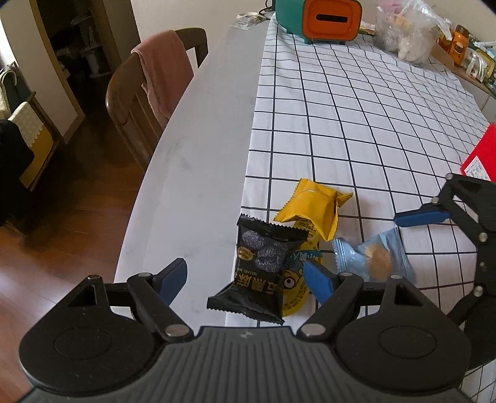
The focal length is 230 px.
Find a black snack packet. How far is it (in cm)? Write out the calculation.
Position in the image: (264, 245)
Edges: (244, 315), (269, 223)
Size in pixels = √((269 − 244)² + (315 − 223)²) = 95 px
Real size ≈ 7.2 cm
Distance = focal length × real size / size in pixels = 230 × 7.2 / 95 = 17.4 cm
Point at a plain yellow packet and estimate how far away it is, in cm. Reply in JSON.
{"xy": [314, 202], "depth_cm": 18.9}
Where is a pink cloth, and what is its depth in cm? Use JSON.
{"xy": [167, 70], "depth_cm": 51.1}
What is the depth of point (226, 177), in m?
0.250
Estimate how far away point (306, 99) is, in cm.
32.3
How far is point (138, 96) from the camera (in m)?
0.474
